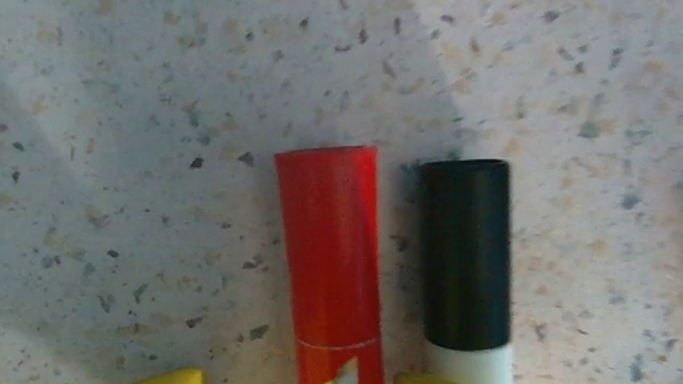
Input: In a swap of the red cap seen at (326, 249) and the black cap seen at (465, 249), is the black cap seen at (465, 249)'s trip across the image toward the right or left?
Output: left
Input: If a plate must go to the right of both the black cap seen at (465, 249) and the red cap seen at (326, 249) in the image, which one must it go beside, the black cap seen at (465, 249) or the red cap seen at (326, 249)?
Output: the black cap
